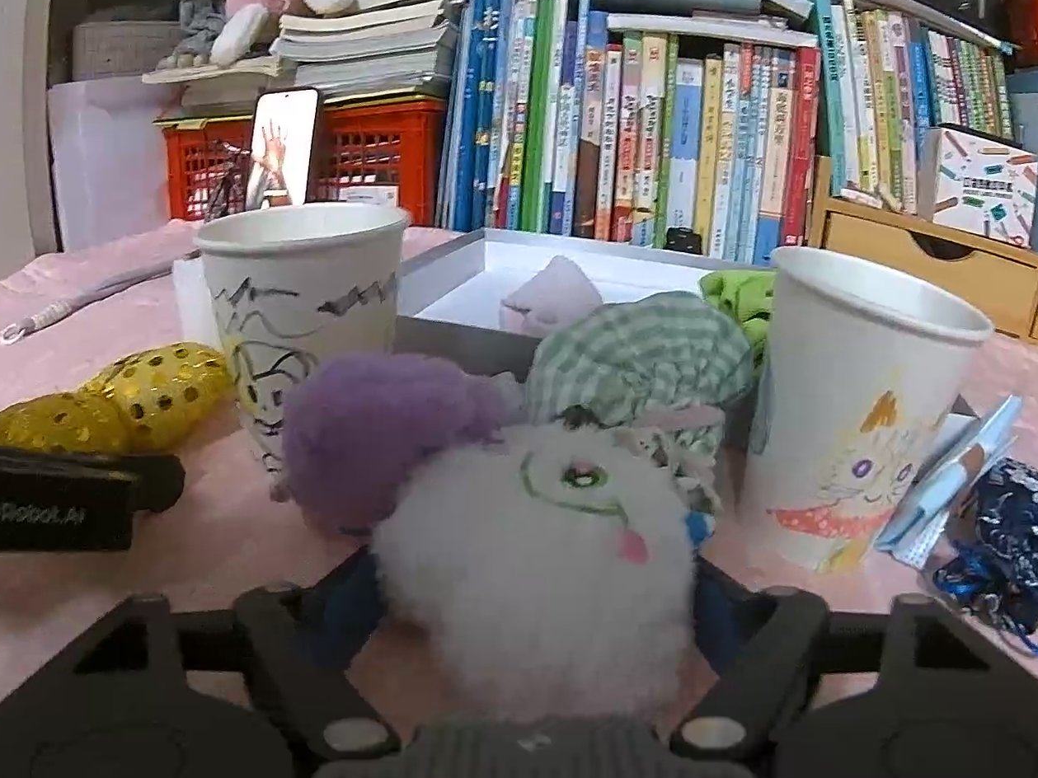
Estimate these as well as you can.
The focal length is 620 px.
Sweeping across the picture rightward, which of the white fluffy toy or the purple plush gets touched first? Answer: The purple plush.
Which is nearer the left edge of the frame, the purple plush or the white fluffy toy? Answer: The purple plush.
